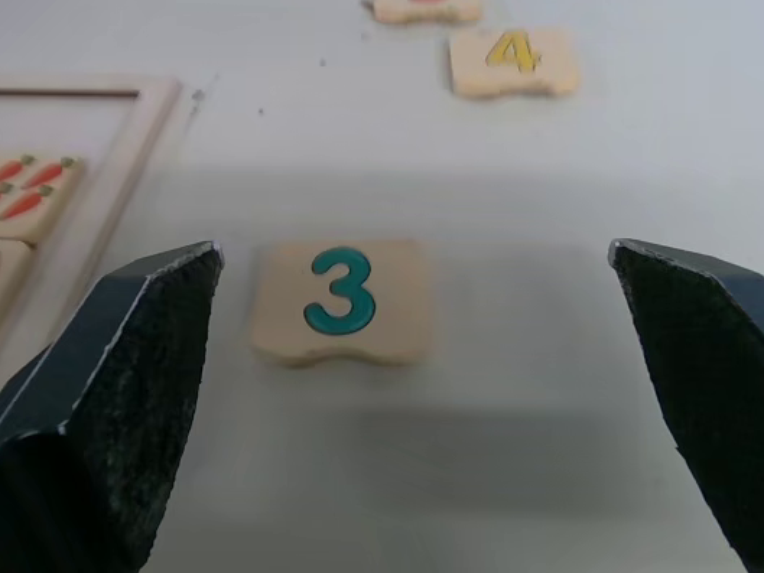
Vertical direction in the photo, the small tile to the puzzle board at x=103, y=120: up.
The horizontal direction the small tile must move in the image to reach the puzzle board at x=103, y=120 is left.
